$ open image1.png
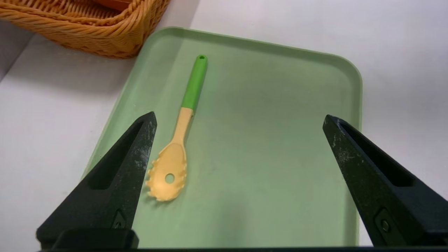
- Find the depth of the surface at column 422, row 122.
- Around 9.7 inches
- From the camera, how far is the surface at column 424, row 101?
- Around 10.1 inches
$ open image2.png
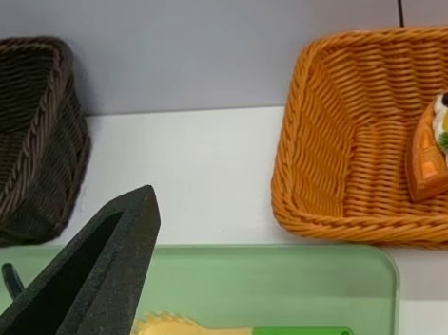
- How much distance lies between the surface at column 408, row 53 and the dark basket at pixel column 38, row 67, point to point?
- Around 13.3 inches
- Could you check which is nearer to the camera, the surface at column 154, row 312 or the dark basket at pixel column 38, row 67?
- The surface at column 154, row 312
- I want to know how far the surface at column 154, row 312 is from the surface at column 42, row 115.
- Around 7.4 inches
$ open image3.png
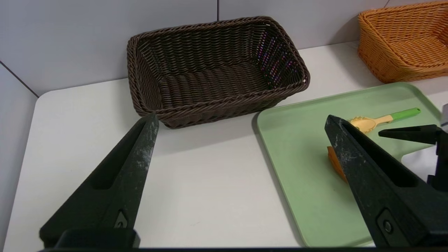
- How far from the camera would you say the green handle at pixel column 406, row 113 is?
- Around 17.8 inches
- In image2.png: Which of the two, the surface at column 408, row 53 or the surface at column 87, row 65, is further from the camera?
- The surface at column 87, row 65
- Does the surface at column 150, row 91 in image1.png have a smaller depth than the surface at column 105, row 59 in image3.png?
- Yes
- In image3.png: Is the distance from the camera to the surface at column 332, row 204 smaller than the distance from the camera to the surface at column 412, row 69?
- Yes
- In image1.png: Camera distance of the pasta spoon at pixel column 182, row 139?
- Around 9.2 inches
